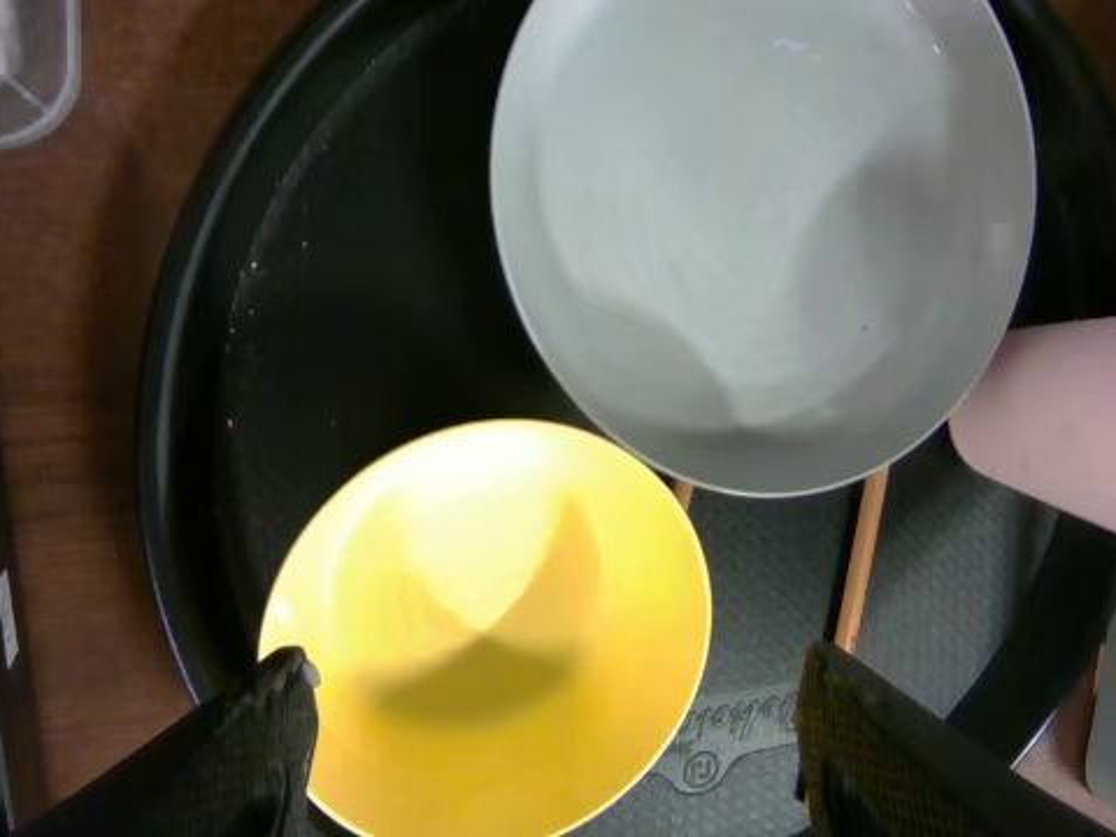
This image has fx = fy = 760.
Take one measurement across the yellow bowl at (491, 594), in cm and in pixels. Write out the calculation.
Physical size ≈ 11.9 cm
Edge pixels: (263, 628), (707, 628)
Apparent size = 707 - 263 = 444 px
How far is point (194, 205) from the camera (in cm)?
18.6
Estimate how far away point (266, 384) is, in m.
0.215
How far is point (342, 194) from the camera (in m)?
0.214
